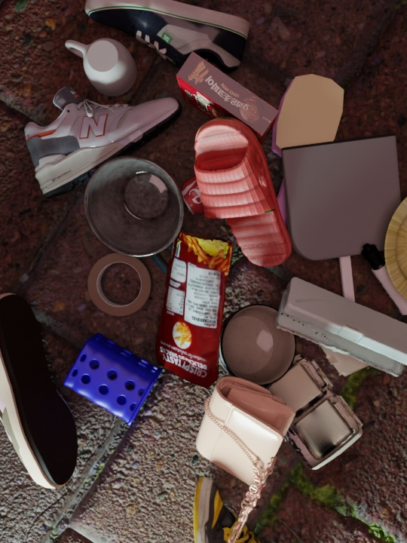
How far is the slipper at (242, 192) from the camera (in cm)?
93.5
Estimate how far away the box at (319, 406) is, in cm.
99.5
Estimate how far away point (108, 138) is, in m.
0.945
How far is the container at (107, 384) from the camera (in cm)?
100.8
